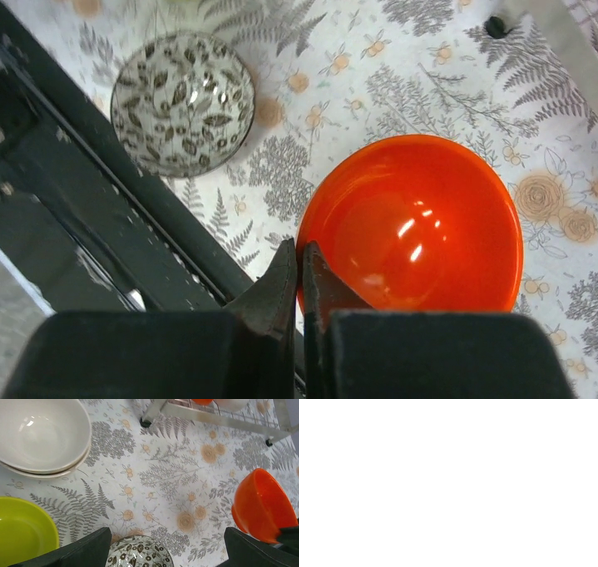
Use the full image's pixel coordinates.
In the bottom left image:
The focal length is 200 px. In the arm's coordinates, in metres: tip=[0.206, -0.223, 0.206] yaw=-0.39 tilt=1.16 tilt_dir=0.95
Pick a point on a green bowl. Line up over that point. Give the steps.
Green bowl: at (10, 529)
Where the gripper would land: (122, 537)
Error right in the image ≈ -0.134 m
Error up in the image ≈ 0.008 m
Image right, in the arm's axes = (cos(yaw), sin(yaw)) = (cos(-0.39), sin(-0.39)) = (0.925, -0.380)
Image up, in the arm's axes = (-sin(yaw), cos(yaw)) = (0.380, 0.925)
Move = error right * image right + error up * image up = -0.134 * (0.925, -0.380) + 0.008 * (0.380, 0.925) = (-0.121, 0.058) m
New position = tip + move = (0.206, -0.223) + (-0.121, 0.058) = (0.085, -0.165) m
Length of the move = sqrt((-0.121)^2 + 0.058^2) = 0.134 m
Lined up already (within 0.02 m)? 0.134 >= 0.02, so no
